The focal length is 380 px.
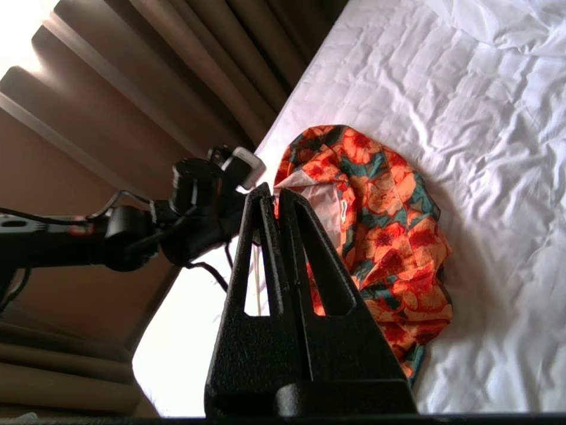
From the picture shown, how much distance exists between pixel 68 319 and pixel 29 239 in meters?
1.36

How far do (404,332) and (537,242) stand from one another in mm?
254

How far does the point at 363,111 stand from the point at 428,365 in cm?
59.7

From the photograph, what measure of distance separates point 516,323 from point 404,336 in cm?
16.1

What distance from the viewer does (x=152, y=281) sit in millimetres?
1840

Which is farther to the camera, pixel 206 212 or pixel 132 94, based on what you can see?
pixel 132 94

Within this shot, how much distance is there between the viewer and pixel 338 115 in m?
0.99

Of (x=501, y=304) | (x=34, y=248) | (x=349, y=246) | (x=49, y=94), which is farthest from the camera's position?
(x=49, y=94)

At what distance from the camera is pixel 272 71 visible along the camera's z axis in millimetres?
1845

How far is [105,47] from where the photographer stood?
1473 mm

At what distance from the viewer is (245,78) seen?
1.72 m

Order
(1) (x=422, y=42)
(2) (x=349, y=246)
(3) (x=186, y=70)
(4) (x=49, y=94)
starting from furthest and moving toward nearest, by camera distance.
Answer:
(3) (x=186, y=70), (4) (x=49, y=94), (1) (x=422, y=42), (2) (x=349, y=246)

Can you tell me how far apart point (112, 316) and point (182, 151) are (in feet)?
2.80

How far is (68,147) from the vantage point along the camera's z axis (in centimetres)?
146.3

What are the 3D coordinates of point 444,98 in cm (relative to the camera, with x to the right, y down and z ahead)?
(35.1, -25.0, 85.9)

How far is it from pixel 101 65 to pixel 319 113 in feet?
3.25

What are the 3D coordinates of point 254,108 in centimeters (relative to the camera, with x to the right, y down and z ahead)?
(-13.5, -48.2, 175.1)

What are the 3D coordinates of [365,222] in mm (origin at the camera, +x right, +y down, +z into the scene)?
(168, 20, 796)

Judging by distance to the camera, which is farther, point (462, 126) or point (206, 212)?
point (462, 126)

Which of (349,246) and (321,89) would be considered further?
(321,89)

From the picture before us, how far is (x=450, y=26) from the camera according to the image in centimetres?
94.1

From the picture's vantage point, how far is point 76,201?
1.53m

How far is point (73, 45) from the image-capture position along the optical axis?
1375 millimetres
